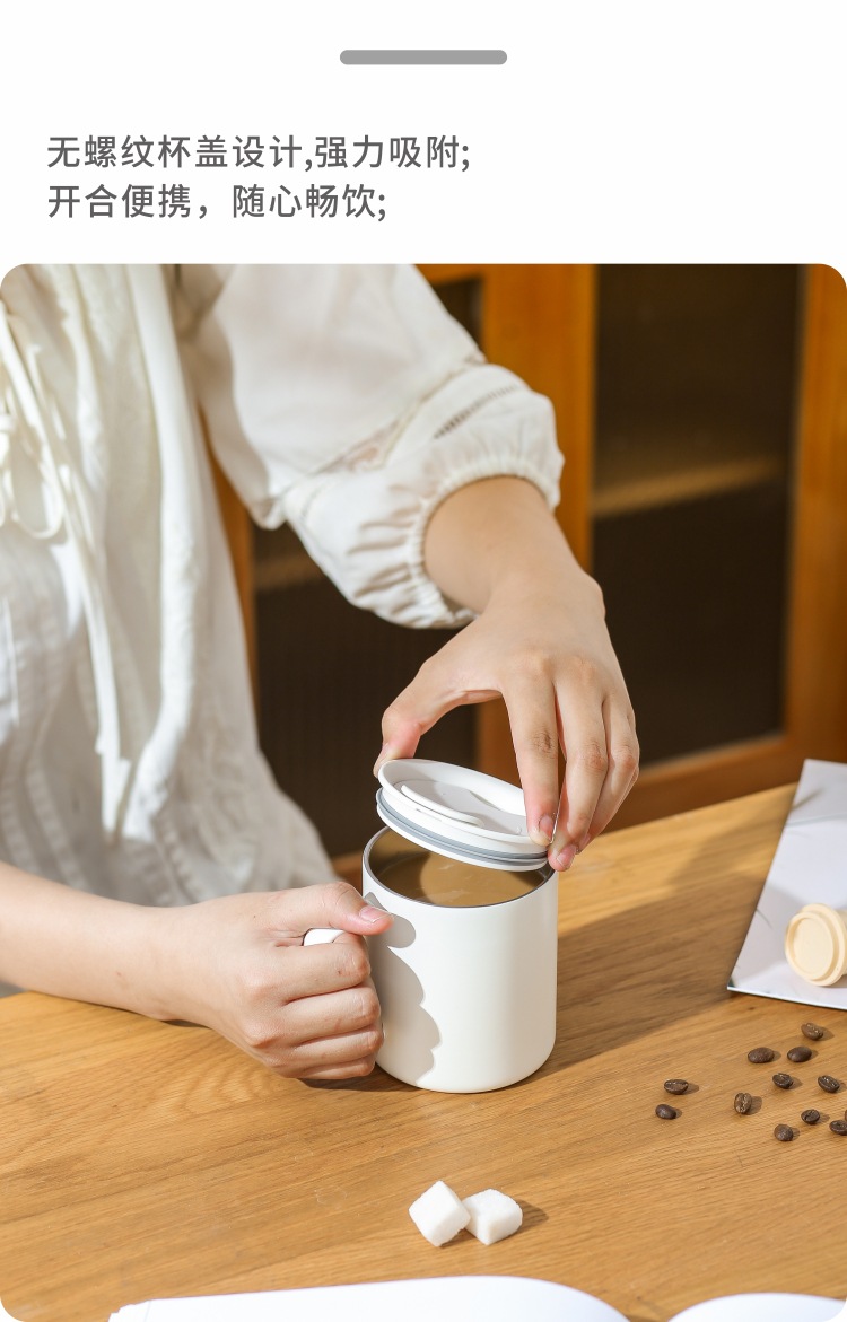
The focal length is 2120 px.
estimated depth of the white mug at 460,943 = 94 cm
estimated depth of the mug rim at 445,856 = 97 cm
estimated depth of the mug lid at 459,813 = 96 cm
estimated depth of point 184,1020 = 103 cm
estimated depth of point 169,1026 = 103 cm
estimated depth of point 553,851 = 96 cm
